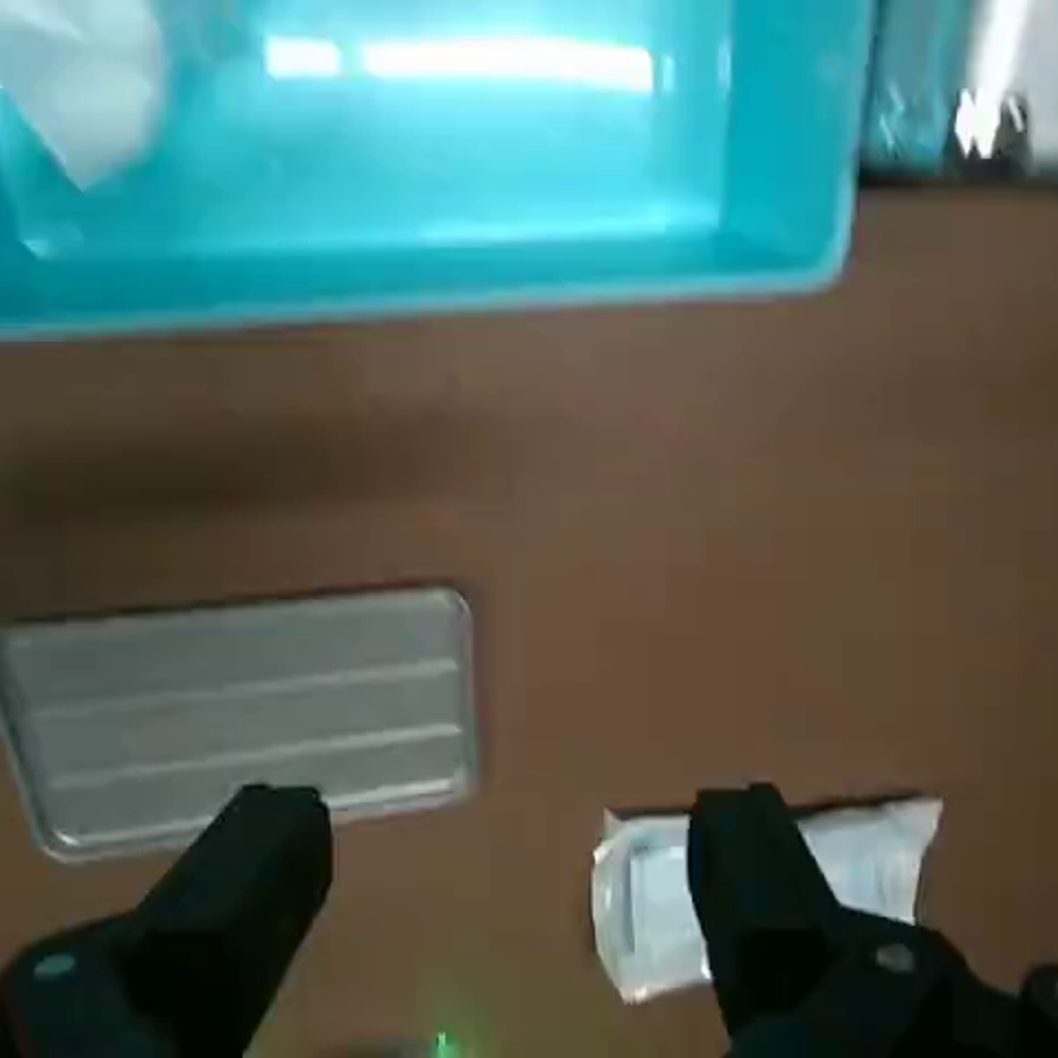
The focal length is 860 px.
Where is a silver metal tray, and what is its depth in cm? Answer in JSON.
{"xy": [135, 721], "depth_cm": 43.2}
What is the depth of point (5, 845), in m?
0.446
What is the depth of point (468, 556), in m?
0.438
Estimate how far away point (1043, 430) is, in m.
0.487
